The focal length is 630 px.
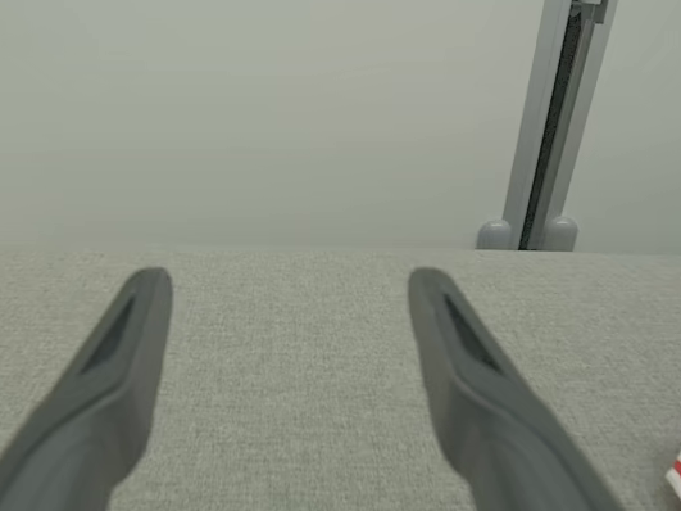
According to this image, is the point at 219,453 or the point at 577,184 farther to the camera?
the point at 577,184

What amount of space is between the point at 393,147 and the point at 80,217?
1.316 feet

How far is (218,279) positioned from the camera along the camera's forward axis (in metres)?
0.39

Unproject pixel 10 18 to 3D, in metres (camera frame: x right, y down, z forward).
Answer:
(-0.357, -0.257, 0.658)

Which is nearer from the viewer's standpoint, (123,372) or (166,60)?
(123,372)

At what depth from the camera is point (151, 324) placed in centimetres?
9.3

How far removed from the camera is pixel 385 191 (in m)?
0.77

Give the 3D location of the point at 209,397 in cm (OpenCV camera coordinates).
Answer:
(-5.9, 6.4, 27.4)

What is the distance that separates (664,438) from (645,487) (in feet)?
0.11

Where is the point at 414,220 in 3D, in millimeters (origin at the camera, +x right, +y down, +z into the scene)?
(92, -45, 792)

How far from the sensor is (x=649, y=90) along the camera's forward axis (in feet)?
2.41

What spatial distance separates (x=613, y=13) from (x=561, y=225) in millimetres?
256

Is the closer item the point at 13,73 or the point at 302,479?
the point at 302,479

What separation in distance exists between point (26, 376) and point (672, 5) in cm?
72.9

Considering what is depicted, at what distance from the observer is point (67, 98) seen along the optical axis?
0.70m

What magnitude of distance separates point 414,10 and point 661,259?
1.243 ft

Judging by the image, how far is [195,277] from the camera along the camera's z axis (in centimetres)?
38.4

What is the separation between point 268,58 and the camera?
2.264 feet

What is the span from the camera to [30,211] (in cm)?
76.4

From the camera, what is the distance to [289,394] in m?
0.28

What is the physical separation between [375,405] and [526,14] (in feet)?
1.80

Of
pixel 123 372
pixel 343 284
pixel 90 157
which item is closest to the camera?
pixel 123 372

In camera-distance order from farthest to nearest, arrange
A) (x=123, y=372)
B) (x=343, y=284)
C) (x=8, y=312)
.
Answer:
(x=343, y=284)
(x=8, y=312)
(x=123, y=372)
